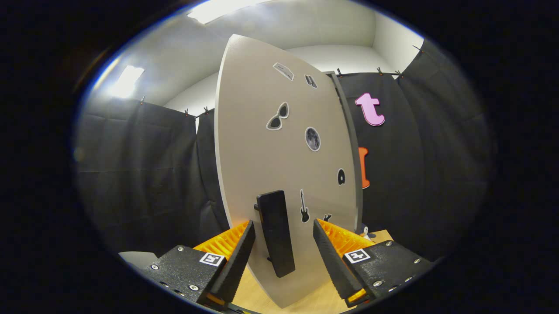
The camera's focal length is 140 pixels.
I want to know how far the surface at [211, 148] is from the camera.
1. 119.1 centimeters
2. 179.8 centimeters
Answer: 1
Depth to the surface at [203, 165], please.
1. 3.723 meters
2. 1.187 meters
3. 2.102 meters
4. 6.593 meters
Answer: 2
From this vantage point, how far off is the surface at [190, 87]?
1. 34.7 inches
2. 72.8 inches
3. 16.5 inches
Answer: 2
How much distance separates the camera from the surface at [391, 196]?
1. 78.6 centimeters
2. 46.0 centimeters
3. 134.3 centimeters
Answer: 1
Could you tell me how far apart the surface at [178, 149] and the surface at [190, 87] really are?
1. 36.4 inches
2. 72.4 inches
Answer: 2
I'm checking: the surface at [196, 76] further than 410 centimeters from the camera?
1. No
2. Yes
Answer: 1
